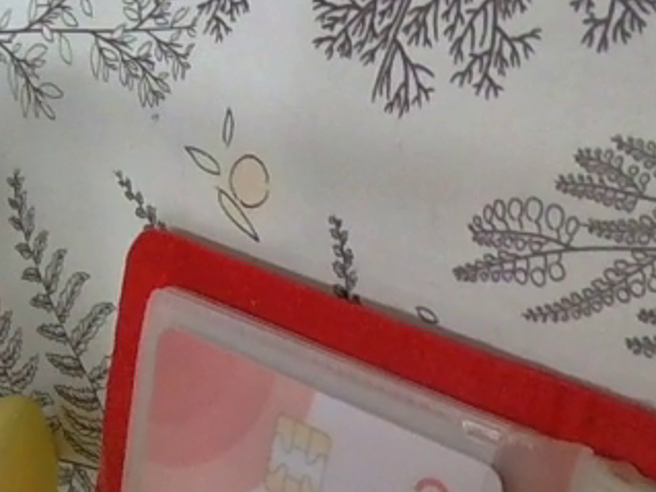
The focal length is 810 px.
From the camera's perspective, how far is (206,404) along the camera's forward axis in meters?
0.114

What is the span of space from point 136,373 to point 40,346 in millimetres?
34

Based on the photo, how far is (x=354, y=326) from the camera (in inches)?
4.03

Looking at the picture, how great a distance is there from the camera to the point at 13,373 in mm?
155

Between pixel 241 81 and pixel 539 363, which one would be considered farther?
pixel 241 81

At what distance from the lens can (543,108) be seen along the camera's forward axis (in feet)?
0.290

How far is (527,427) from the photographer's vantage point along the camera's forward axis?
8.8 cm

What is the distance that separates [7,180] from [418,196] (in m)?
0.087

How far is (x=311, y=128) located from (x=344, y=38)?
1.2 cm

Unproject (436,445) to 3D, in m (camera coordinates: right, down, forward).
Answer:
(0.013, 0.023, 0.091)

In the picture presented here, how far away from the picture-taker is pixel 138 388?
123 mm

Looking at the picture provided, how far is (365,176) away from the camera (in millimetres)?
104

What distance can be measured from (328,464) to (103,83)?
72mm

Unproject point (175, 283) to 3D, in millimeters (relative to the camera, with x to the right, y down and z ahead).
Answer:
(-22, 6, 122)

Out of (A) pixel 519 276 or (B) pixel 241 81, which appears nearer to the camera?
(A) pixel 519 276

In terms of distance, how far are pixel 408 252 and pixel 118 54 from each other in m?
0.061

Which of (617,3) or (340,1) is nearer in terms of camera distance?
(617,3)

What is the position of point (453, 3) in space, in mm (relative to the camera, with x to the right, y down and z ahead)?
(15, -28, 95)

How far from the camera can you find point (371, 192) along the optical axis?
0.338 ft

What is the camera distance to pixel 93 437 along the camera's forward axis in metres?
0.141

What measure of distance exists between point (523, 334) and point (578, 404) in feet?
0.034
